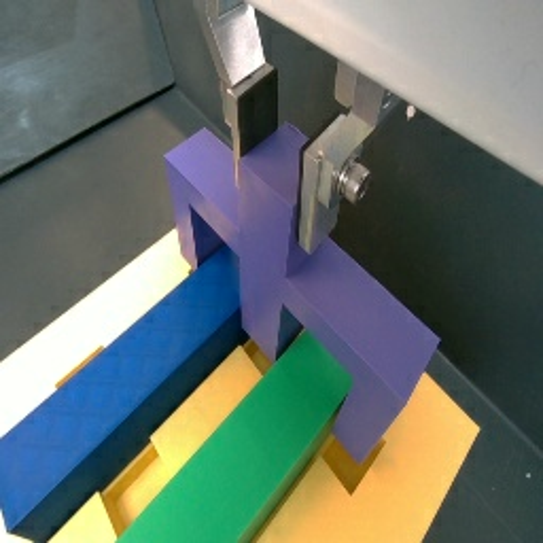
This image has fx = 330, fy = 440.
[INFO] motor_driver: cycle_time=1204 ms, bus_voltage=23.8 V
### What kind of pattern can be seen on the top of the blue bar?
It has a faint crisscross pattern of diagonal lines.

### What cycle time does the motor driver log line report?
The log line reports a cycle time of 1204 ms.

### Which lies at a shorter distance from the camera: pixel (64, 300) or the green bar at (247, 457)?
the green bar at (247, 457)

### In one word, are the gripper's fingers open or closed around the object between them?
Closed

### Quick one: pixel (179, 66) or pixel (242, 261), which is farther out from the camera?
pixel (179, 66)

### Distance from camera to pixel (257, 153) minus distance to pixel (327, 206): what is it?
~0.024 m

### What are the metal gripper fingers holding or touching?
They are gripping the upright part of a purple, bridge-like piece.

